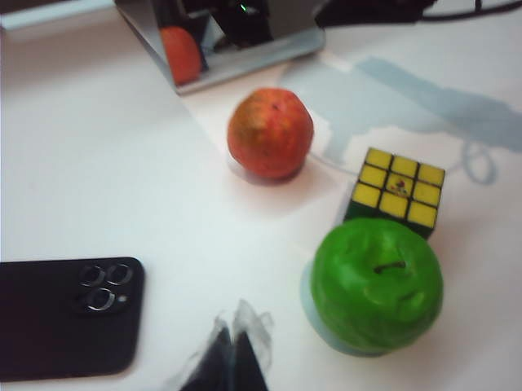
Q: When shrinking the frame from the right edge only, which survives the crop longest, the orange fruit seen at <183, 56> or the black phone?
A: The black phone.
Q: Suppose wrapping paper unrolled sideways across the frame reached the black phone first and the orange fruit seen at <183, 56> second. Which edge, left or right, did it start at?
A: Left.
